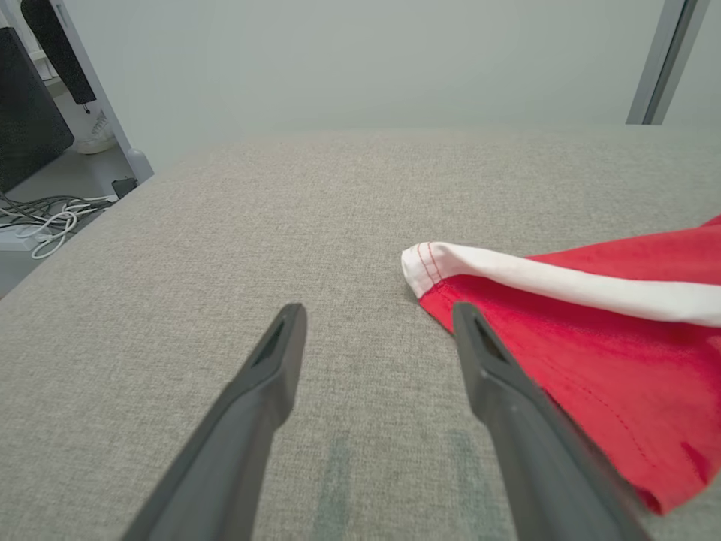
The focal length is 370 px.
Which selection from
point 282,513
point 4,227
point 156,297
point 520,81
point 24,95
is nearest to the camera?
point 282,513

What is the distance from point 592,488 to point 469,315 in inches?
1.83

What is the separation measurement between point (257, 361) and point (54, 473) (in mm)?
143

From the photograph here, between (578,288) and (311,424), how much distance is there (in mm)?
122

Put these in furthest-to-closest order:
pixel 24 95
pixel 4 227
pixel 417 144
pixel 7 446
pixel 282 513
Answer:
pixel 24 95 > pixel 4 227 > pixel 417 144 > pixel 7 446 > pixel 282 513

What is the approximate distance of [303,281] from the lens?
8.25 inches

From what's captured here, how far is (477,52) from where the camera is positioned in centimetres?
53.9

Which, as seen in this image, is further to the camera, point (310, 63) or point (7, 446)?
point (310, 63)

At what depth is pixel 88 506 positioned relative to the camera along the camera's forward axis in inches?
5.77

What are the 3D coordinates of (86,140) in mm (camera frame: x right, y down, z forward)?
(-1096, -519, 1517)

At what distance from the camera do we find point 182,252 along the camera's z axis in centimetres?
25.0

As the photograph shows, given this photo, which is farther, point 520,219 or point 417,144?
point 417,144

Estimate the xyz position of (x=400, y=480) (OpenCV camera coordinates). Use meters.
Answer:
(0.014, 0.075, 0.133)

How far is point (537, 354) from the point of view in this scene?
0.478 feet

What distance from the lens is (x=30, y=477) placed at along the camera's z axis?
158 millimetres

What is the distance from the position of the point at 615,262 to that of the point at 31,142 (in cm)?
170.3

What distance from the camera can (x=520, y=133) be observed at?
0.344 meters

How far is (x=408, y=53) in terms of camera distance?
1.836ft

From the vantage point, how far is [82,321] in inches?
8.62

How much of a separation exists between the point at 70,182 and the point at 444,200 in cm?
148.0

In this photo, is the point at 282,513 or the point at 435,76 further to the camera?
the point at 435,76

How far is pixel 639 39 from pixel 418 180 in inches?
19.57

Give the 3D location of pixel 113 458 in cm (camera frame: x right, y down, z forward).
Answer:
(-10.1, 7.7, 15.7)
